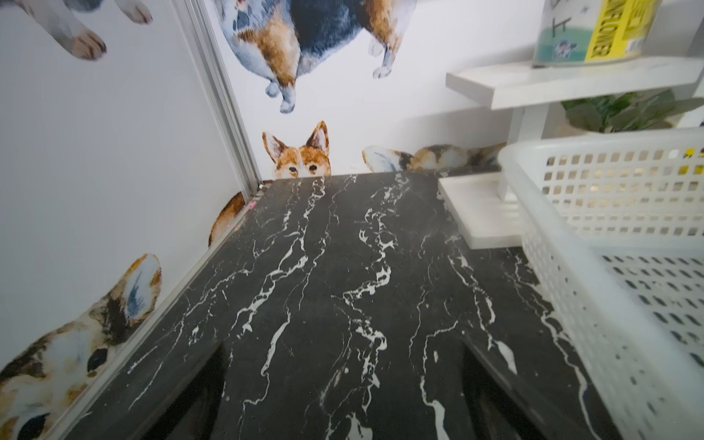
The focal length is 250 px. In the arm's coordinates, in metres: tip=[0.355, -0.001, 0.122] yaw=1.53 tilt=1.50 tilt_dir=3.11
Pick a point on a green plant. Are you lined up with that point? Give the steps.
Green plant: pixel (617, 110)
Where the gripper would land if lowered vertically: below the picture
Offset right in the picture ≈ 0.309 m
Offset up in the picture ≈ 0.233 m
Picture right, in the arm's axes = (cos(yaw), sin(yaw)) = (cos(1.53), sin(1.53)) = (0.041, 0.999)
Picture up, in the arm's axes = (-sin(yaw), cos(yaw)) = (-0.999, 0.041)
Move = offset right · picture right + offset up · picture up = 0.309 · (0.041, 0.999) + 0.233 · (-0.999, 0.041) = (-0.220, 0.318) m
New position = tip + move = (0.355, -0.001) + (-0.220, 0.318) = (0.135, 0.317) m
Length of the move = √((-0.220)² + 0.318²) = 0.387 m
Lined up (within 0.02 m)? 0.387 ≥ 0.02, so no
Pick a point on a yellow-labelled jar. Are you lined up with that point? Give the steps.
Yellow-labelled jar: pixel (594, 30)
Where the gripper would land if lowered vertically: below the picture
Offset right in the picture ≈ 0.233 m
Offset up in the picture ≈ 0.204 m
Picture right, in the arm's axes = (cos(yaw), sin(yaw)) = (cos(1.53), sin(1.53)) = (0.041, 0.999)
Picture up, in the arm's axes = (-sin(yaw), cos(yaw)) = (-0.999, 0.041)
Move = offset right · picture right + offset up · picture up = 0.233 · (0.041, 0.999) + 0.204 · (-0.999, 0.041) = (-0.194, 0.241) m
New position = tip + move = (0.355, -0.001) + (-0.194, 0.241) = (0.161, 0.240) m
Length of the move = √((-0.194)² + 0.241²) = 0.309 m
Lined up (within 0.02 m)? 0.309 ≥ 0.02, so no
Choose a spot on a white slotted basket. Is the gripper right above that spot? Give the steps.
White slotted basket: pixel (617, 198)
Where the gripper would land if lowered vertically: below the picture
Offset right in the picture ≈ 0.253 m
Offset up in the picture ≈ 0.147 m
Picture right, in the arm's axes = (cos(yaw), sin(yaw)) = (cos(1.53), sin(1.53)) = (0.041, 0.999)
Picture up, in the arm's axes = (-sin(yaw), cos(yaw)) = (-0.999, 0.041)
Move = offset right · picture right + offset up · picture up = 0.253 · (0.041, 0.999) + 0.147 · (-0.999, 0.041) = (-0.136, 0.259) m
New position = tip + move = (0.355, -0.001) + (-0.136, 0.259) = (0.219, 0.258) m
Length of the move = √((-0.136)² + 0.259²) = 0.293 m
Lined up (within 0.02 m)? 0.293 ≥ 0.02, so no
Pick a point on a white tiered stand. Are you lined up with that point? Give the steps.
White tiered stand: pixel (552, 82)
Where the gripper would land if lowered vertically: below the picture
Offset right in the picture ≈ 0.177 m
Offset up in the picture ≈ 0.164 m
Picture right, in the arm's axes = (cos(yaw), sin(yaw)) = (cos(1.53), sin(1.53)) = (0.041, 0.999)
Picture up, in the arm's axes = (-sin(yaw), cos(yaw)) = (-0.999, 0.041)
Move = offset right · picture right + offset up · picture up = 0.177 · (0.041, 0.999) + 0.164 · (-0.999, 0.041) = (-0.157, 0.184) m
New position = tip + move = (0.355, -0.001) + (-0.157, 0.184) = (0.198, 0.183) m
Length of the move = √((-0.157)² + 0.184²) = 0.242 m
Lined up (within 0.02 m)? 0.242 ≥ 0.02, so no
